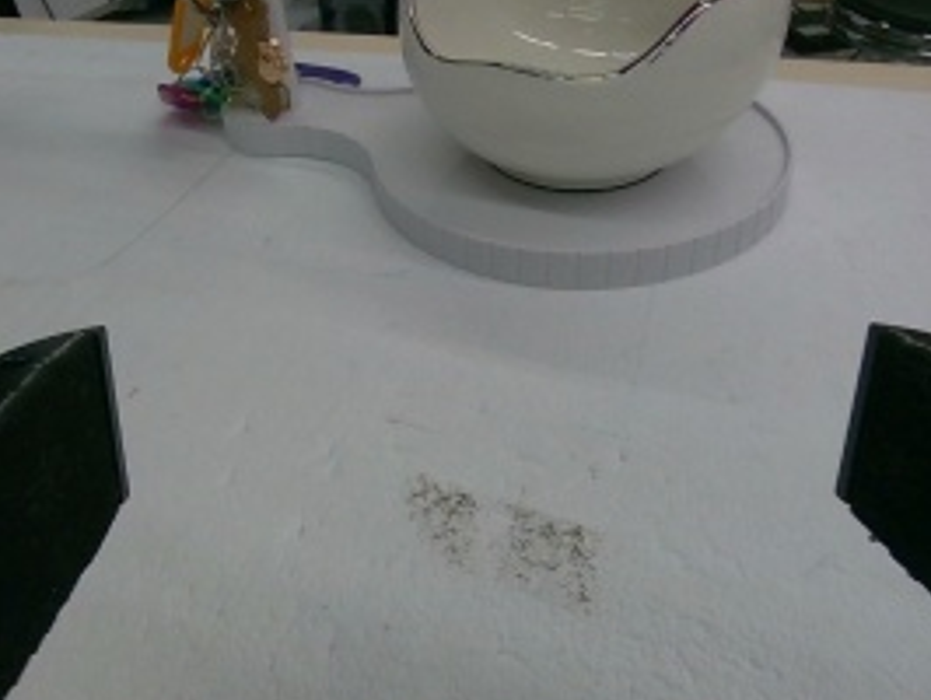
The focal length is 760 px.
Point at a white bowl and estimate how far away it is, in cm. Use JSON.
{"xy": [596, 15], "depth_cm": 31.2}
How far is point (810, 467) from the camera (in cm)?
19.8
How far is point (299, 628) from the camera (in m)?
0.177
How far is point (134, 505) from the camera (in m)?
0.208
